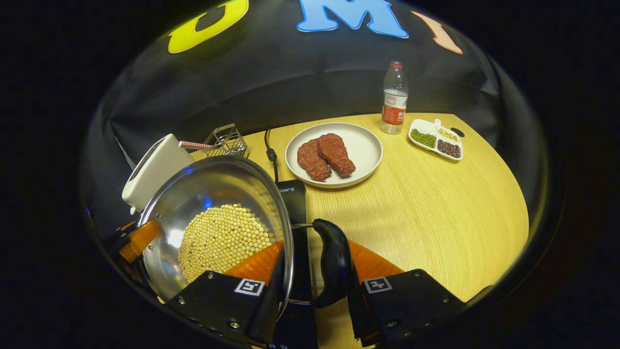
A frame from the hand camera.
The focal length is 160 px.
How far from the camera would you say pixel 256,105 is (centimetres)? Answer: 38.2 cm
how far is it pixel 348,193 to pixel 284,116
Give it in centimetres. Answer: 32.6 cm
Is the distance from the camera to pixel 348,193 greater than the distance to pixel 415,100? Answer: no
